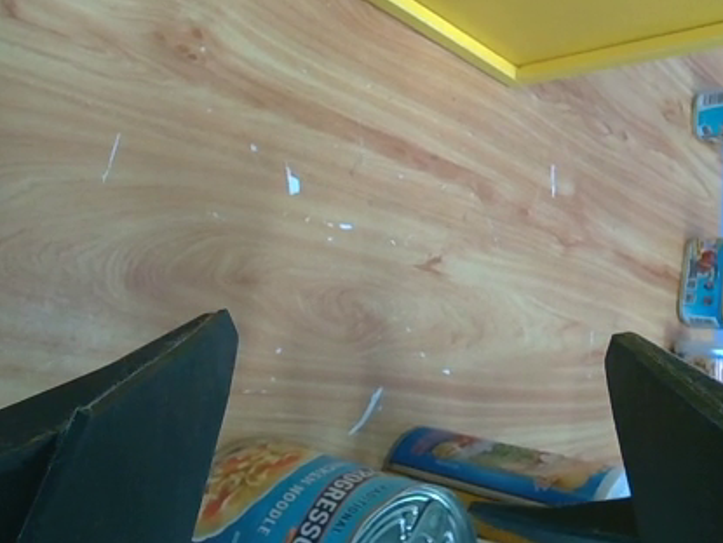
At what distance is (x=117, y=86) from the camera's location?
11.60 inches

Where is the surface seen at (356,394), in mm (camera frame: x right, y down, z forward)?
(-2, 70, 390)

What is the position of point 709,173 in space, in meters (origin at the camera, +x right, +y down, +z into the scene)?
(0.405, -0.114, 0.755)

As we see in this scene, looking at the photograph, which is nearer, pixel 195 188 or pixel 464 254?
pixel 195 188

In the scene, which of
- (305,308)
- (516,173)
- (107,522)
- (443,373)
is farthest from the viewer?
(516,173)

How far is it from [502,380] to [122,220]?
0.293 meters

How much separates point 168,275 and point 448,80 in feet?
0.749

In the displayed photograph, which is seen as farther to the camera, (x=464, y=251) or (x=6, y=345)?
(x=464, y=251)

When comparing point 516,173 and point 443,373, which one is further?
point 516,173

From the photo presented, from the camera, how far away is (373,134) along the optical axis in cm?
39.5

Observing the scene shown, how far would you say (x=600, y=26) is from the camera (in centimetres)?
39.3

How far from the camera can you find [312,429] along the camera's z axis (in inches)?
14.49

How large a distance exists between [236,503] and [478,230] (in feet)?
0.824

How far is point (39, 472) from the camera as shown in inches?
3.09

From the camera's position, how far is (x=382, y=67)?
39.8cm

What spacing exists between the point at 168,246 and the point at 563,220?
0.336 m

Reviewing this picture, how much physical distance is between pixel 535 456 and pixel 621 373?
248 mm

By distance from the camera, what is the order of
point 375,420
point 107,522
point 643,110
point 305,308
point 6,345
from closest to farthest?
point 107,522 < point 6,345 < point 305,308 < point 375,420 < point 643,110

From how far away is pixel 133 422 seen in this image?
10.2 cm

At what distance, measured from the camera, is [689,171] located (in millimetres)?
714

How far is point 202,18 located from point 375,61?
0.363 feet

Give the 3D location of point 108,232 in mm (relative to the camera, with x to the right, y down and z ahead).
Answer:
(-105, -16, 294)

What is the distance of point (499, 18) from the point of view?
15.85 inches
